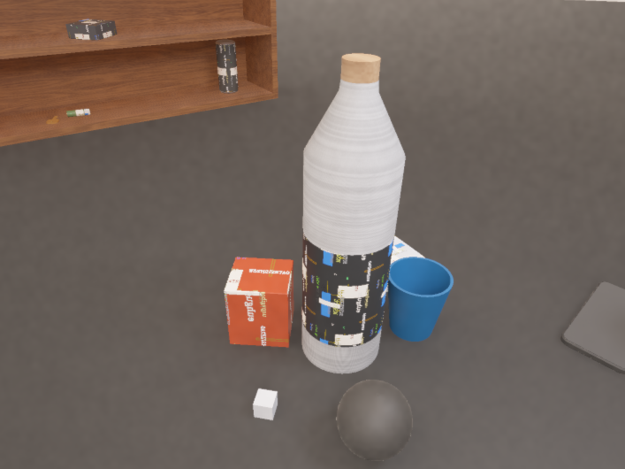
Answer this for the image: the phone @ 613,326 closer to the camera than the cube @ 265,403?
nope
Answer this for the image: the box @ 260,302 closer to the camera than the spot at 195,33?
yep
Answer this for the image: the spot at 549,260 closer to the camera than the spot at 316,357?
nope
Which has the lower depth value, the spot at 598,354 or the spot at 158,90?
the spot at 598,354
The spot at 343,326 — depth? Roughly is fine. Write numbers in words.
forty-five centimetres
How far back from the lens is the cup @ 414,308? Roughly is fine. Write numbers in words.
forty-nine centimetres
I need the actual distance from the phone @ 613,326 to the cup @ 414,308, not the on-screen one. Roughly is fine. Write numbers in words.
twenty-six centimetres
